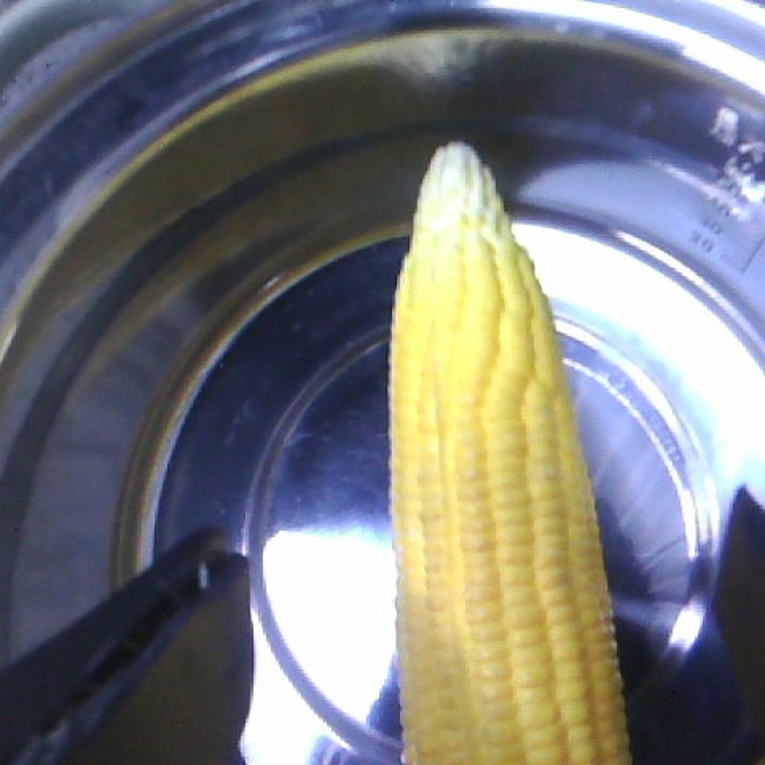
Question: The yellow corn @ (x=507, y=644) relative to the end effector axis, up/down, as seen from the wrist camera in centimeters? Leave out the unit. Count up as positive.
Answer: -2.7

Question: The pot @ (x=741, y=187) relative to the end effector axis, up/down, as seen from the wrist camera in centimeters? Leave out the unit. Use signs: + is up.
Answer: 4.4

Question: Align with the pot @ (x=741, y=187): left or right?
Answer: right

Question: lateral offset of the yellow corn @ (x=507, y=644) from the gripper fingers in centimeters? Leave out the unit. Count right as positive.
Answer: 0.5

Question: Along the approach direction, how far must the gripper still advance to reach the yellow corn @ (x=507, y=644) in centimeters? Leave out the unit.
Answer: 1.9

